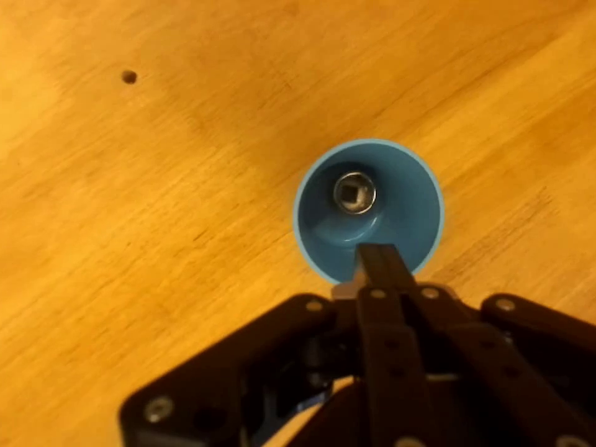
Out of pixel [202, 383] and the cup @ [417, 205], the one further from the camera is the cup @ [417, 205].
